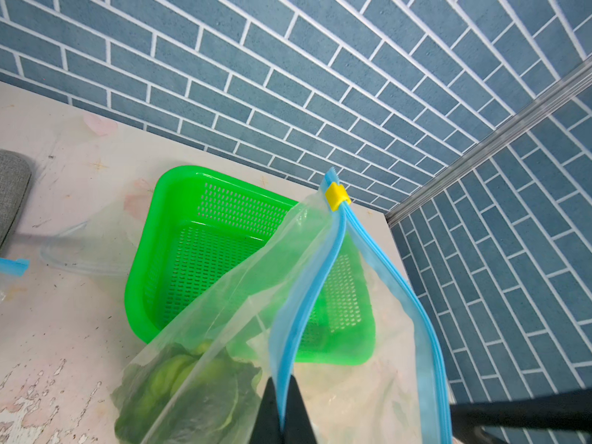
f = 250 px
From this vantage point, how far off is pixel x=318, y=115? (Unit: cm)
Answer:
54.9 centimeters
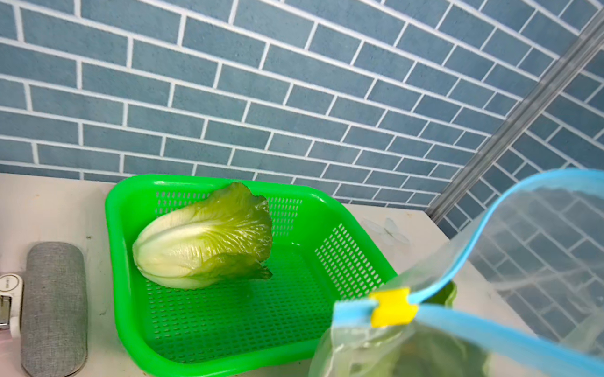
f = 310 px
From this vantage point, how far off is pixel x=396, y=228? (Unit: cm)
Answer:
80.3 centimeters
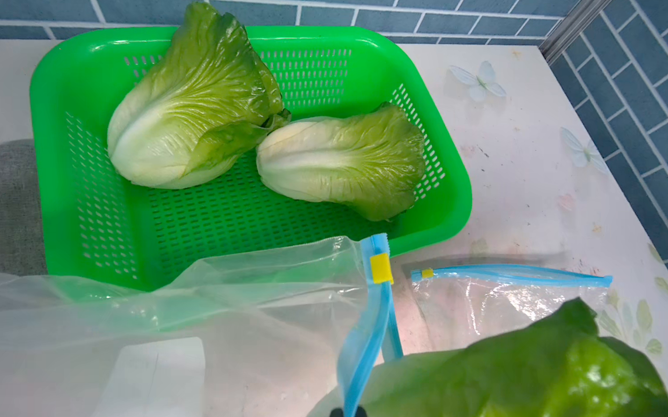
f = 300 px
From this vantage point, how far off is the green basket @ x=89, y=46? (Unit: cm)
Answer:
29.0 centimeters
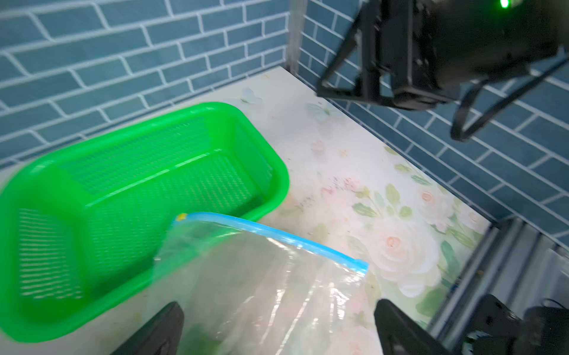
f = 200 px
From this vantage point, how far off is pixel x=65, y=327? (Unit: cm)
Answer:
22.2 centimeters
